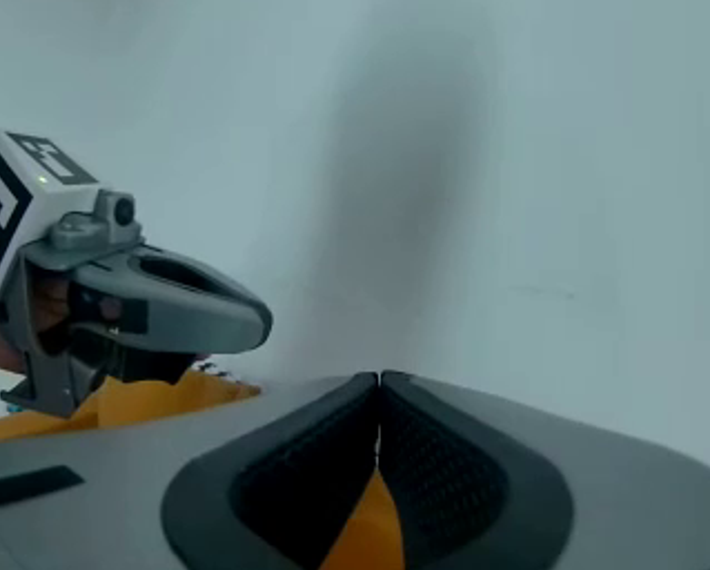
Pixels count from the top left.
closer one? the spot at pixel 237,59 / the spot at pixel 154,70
spot at pixel 237,59

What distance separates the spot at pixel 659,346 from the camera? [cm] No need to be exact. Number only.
35

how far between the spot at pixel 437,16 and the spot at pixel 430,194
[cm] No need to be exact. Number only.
29

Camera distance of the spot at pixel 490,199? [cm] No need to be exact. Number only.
44

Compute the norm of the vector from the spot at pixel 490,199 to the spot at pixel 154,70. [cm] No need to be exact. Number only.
122

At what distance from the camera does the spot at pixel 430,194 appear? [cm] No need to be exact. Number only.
49

